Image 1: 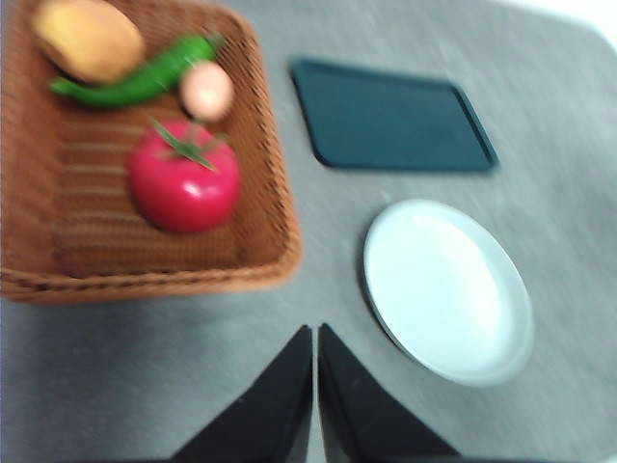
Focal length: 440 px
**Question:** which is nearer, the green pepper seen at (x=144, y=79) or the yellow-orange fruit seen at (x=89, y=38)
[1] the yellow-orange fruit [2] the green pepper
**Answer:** [1]

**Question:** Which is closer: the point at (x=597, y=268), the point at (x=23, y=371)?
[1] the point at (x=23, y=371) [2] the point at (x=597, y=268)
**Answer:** [1]

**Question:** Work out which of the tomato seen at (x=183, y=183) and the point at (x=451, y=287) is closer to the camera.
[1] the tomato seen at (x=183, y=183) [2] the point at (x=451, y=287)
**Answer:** [1]

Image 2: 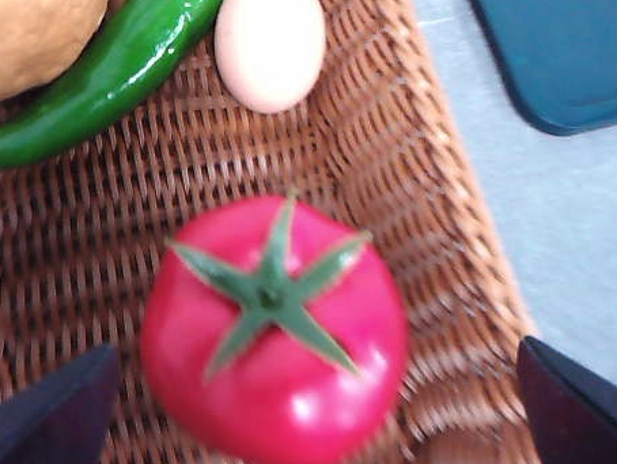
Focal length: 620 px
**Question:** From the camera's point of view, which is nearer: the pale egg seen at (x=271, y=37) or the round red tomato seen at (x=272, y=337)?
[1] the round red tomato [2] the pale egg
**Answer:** [1]

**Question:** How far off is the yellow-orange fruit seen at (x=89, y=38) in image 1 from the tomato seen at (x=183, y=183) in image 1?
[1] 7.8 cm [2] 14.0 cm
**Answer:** [2]

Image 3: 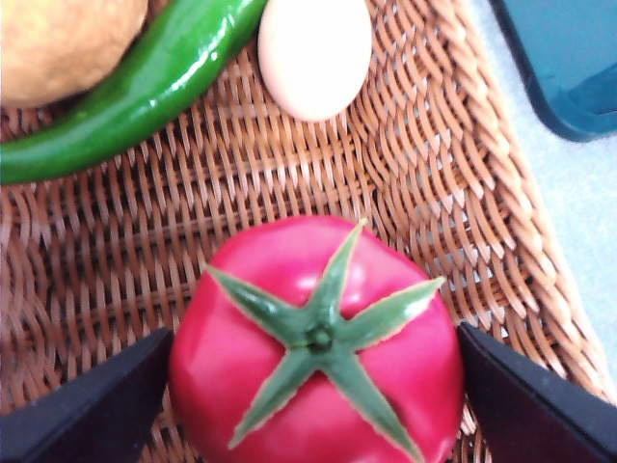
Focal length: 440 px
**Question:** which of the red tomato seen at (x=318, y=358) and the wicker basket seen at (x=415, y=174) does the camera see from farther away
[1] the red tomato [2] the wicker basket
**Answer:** [2]

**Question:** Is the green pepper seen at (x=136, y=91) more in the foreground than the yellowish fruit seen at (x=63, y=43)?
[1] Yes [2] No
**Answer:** [2]

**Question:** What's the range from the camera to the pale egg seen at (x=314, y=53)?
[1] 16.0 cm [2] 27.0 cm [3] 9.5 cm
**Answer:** [1]

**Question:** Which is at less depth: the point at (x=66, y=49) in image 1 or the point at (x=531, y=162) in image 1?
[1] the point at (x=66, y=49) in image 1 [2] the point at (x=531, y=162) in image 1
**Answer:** [1]

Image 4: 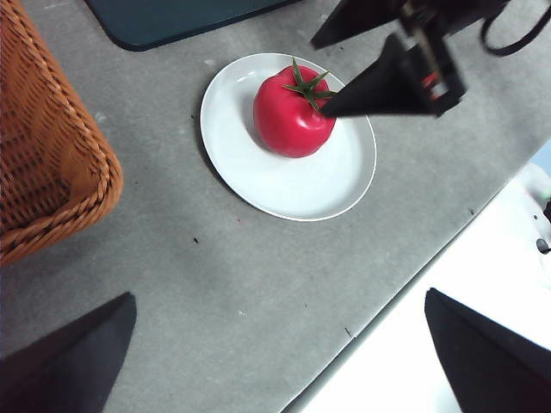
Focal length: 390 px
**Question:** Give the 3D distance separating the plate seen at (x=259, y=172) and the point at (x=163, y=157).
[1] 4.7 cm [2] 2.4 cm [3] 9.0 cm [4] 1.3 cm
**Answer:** [3]

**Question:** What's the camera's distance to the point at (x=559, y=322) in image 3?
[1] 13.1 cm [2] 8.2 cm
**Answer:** [1]

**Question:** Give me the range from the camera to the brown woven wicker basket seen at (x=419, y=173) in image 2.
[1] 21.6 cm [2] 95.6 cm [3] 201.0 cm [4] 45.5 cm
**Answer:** [1]

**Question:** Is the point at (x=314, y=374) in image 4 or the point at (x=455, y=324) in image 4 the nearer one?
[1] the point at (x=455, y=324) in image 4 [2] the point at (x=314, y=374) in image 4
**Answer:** [1]

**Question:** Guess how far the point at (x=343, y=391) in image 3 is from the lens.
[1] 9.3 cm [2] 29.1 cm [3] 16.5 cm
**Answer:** [1]

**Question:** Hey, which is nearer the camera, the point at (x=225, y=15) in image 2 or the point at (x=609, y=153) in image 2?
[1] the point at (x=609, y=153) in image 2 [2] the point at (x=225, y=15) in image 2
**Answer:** [2]

